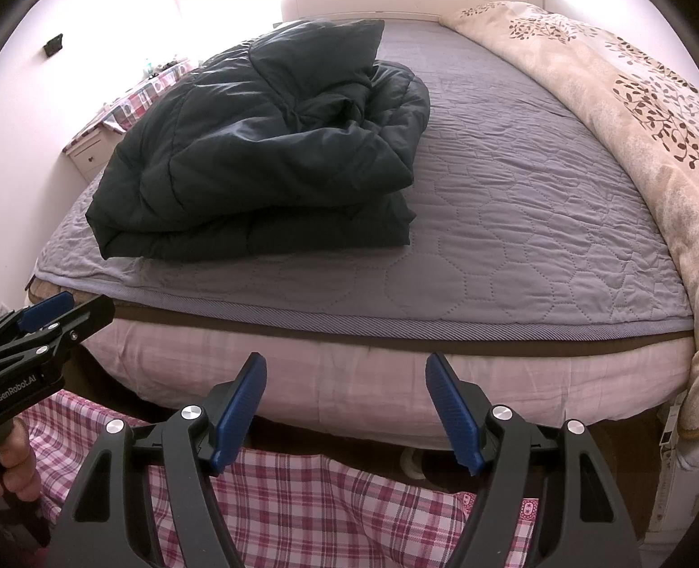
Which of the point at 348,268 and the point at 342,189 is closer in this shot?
the point at 342,189

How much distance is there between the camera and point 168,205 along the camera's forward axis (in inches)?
5.78

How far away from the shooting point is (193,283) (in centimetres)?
18.7

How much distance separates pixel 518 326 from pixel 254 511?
21.5cm

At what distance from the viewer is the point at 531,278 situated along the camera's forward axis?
171 mm

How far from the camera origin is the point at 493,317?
0.521 feet

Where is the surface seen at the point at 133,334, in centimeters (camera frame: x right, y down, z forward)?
(-19.2, 4.4, 19.0)

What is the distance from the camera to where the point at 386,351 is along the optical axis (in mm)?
157

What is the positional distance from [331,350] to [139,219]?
164 mm

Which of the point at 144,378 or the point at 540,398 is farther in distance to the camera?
the point at 144,378

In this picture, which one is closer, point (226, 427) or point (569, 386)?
point (226, 427)

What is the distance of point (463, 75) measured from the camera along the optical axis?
415 millimetres

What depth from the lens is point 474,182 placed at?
222 mm

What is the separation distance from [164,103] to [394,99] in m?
0.181

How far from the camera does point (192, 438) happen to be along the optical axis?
0.202 ft

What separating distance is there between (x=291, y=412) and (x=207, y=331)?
0.084m

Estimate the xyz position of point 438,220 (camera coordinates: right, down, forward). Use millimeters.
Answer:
(68, -49, 202)

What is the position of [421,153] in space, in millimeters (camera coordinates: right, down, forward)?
(72, -130, 251)

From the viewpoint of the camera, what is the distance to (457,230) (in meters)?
0.196

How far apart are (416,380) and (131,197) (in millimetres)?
226

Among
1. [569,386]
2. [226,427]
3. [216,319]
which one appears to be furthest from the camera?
[216,319]

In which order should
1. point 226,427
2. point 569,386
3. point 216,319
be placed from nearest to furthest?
1. point 226,427
2. point 569,386
3. point 216,319

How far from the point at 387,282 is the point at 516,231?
118mm
